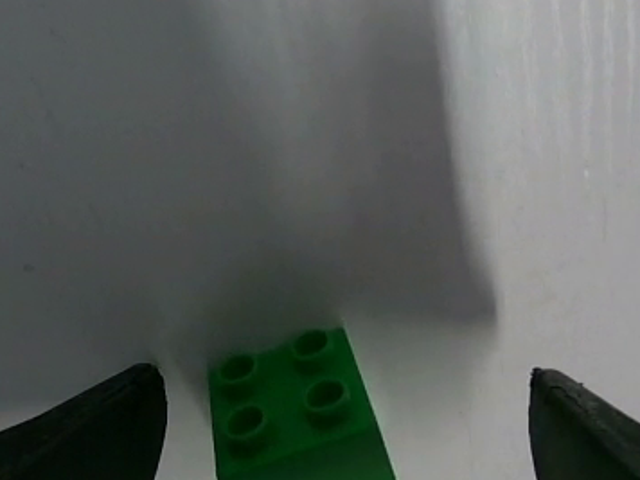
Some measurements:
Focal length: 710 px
> What's the distance to the green two-by-two lego @ (308, 448) from the camera position? Reply in plain English.
I'd say 12.7 centimeters.
> So which is further, the surface at (175, 417) or the surface at (597, 0)? Reply in plain English.
The surface at (175, 417), by depth.
> Depth to the surface at (211, 157), please. Reply in plain English.
Approximately 12.8 centimeters.
> Camera-to-surface at (106, 198) range? Reply in plain English.
12.8 centimeters.
